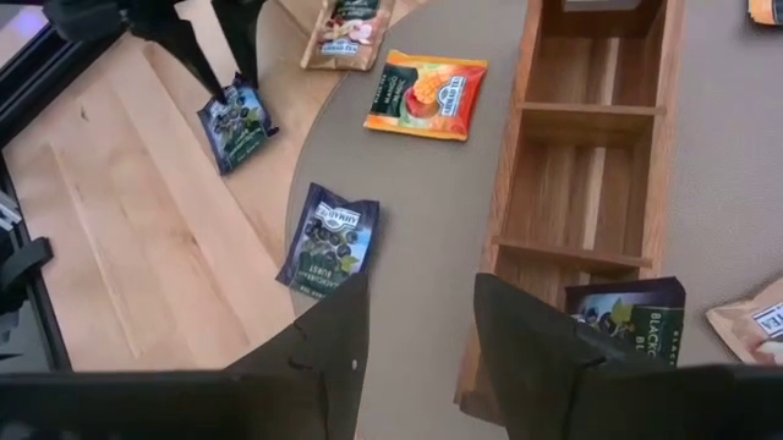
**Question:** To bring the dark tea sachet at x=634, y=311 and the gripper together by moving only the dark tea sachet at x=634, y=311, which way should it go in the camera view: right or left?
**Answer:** left

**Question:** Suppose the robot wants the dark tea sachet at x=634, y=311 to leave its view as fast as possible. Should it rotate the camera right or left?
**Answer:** left

